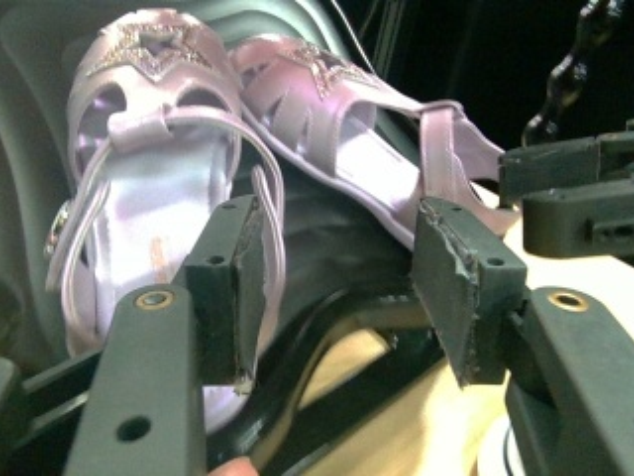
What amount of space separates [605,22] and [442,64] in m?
1.355

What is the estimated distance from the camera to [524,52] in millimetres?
1229

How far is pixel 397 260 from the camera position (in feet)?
0.744

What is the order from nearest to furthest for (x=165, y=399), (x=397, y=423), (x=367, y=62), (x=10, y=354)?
(x=165, y=399) < (x=10, y=354) < (x=397, y=423) < (x=367, y=62)

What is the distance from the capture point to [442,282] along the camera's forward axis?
3.65 inches

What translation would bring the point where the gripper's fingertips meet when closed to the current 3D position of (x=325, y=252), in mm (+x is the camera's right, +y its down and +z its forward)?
(-4, 5, 103)

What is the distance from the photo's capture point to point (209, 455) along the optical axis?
13.8 centimetres

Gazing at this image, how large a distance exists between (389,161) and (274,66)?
80 millimetres

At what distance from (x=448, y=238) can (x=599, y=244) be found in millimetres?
84

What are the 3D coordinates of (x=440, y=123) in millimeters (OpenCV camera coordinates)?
(57, -53, 199)

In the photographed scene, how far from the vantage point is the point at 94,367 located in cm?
7.1

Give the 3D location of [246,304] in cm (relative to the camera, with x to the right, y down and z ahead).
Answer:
(-1.4, 1.3, 8.5)

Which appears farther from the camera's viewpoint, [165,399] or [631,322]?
[631,322]

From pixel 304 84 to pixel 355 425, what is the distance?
0.197 m

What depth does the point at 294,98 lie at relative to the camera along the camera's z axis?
0.218 m

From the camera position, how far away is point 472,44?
134.0cm

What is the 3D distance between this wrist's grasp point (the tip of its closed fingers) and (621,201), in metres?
0.095

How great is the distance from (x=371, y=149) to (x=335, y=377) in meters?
0.156

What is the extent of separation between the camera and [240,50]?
0.244 metres

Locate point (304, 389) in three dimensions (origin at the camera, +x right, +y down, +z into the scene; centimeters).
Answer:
(-0.5, 6.0, 16.9)

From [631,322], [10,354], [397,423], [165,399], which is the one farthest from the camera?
[631,322]

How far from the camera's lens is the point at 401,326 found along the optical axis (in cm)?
21.6

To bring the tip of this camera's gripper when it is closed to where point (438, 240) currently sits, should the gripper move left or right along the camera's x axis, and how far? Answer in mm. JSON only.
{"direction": "right", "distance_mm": 19}

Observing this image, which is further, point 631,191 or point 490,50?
point 490,50

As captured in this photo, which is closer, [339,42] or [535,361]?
[535,361]

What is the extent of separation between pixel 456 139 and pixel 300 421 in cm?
18.0

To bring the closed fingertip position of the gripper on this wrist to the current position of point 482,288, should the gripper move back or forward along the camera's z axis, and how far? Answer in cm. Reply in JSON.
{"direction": "back", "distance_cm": 3.3}
